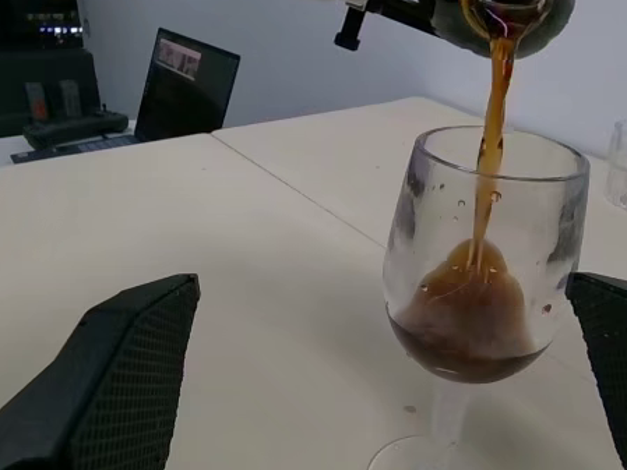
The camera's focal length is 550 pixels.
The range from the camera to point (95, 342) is 7.1 cm.
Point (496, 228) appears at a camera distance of 18.3 cm.
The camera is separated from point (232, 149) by 71.5 cm.
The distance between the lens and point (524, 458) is 29.1 cm.
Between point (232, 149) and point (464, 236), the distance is 56.1 cm.
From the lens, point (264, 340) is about 37.5 cm away.
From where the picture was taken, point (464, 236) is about 18.7 cm away.
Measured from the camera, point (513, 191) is 17.9 cm away.
